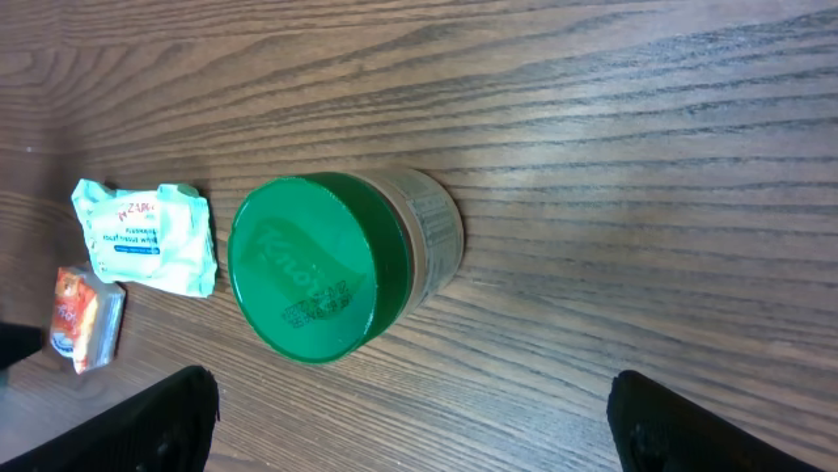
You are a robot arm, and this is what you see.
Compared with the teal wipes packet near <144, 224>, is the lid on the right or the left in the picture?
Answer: Right
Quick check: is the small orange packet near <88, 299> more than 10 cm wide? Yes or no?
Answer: No
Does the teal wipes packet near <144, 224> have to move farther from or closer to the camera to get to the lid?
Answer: Closer
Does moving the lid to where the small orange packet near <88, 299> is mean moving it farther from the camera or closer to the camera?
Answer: Farther
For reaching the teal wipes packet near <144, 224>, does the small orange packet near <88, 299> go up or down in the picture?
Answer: Up
